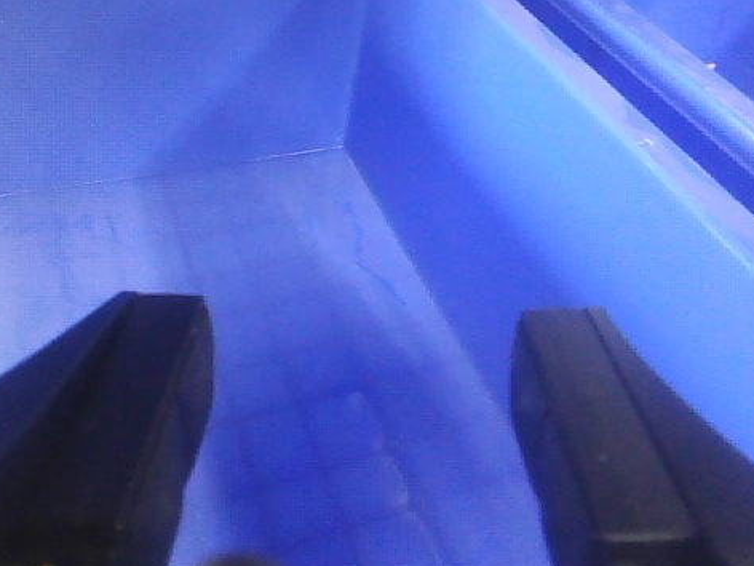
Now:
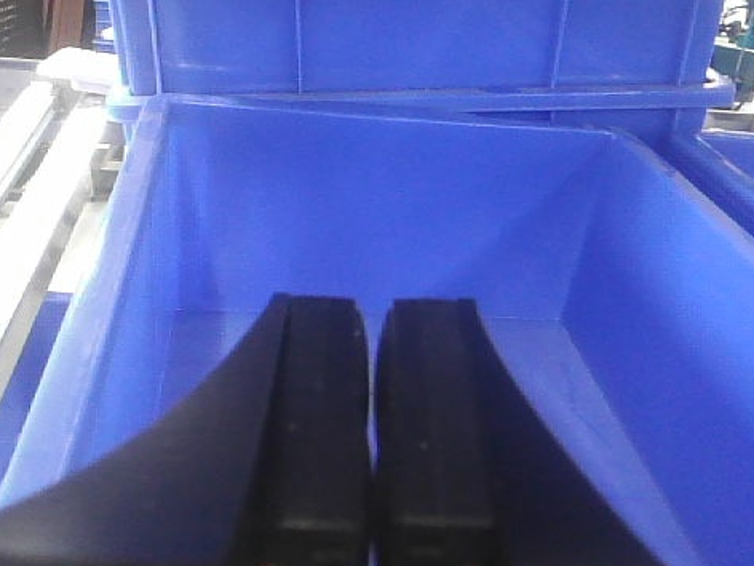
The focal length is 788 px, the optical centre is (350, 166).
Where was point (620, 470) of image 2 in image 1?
[417, 332]
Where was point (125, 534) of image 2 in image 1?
on the gripper
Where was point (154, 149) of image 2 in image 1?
out of view
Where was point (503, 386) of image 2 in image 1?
on the gripper
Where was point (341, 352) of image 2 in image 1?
on the gripper
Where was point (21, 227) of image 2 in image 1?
out of view
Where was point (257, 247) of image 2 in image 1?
out of view
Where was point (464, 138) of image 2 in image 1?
out of view
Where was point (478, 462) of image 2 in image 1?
on the gripper
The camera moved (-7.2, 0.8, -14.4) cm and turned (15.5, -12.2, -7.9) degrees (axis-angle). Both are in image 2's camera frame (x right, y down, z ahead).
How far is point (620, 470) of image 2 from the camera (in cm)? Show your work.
Same point in image 1: (417, 332)
Lens distortion: small
Corrected for the turn = (417, 332) rotated by (-15.5, 12.2, 7.9) degrees = (565, 609)
Parallax in y = 609 − 470 = 139 px
Pixels from centre = 609 − 166 = 443 px
Depth = (focal length × move down − pixels from centre × move ahead) / parallax = (788 × 0.8 − 443 × (-14.4)) / 139 = (630.4 − (-6379.2)) / 139 = 7009.6 / 139 = 50.4 cm
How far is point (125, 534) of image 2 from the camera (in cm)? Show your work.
Same point in image 1: it moves with the camera, so can't triangulate
Depth ≈ 6.2 cm
